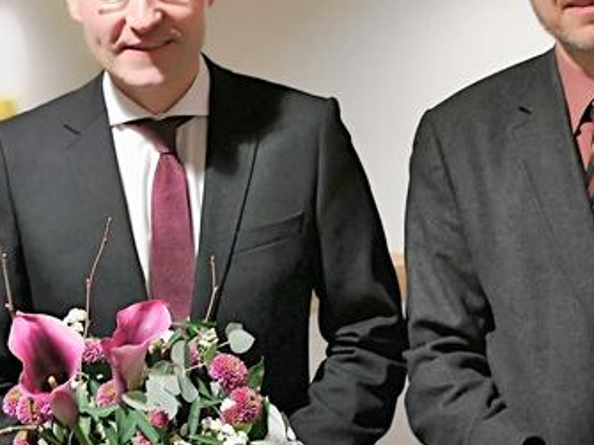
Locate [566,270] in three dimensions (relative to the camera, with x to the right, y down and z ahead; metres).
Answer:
(0.38, 0.07, 1.74)

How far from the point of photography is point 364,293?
183cm

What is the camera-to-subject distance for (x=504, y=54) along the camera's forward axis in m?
2.49

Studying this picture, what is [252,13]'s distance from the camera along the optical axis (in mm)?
2550

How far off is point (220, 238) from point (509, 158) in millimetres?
446

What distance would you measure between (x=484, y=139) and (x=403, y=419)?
38.5 inches

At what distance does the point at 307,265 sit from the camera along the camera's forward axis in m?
1.84

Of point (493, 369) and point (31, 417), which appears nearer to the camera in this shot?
point (31, 417)

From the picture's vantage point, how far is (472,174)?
1820 millimetres

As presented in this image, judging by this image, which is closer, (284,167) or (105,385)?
(105,385)

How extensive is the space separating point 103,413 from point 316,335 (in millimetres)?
1037

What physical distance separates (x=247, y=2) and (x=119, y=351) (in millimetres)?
1208

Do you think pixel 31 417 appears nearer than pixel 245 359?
Yes

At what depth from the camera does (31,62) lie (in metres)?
2.39

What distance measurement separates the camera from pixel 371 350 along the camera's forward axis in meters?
1.85

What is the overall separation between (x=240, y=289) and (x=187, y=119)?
287mm

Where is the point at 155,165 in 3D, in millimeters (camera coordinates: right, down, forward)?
(-223, -89, 1839)

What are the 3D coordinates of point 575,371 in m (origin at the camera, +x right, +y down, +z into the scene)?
(0.39, 0.21, 1.72)

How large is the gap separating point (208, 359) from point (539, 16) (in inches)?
28.8

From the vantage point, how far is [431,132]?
1.89m

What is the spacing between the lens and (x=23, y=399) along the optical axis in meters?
1.52
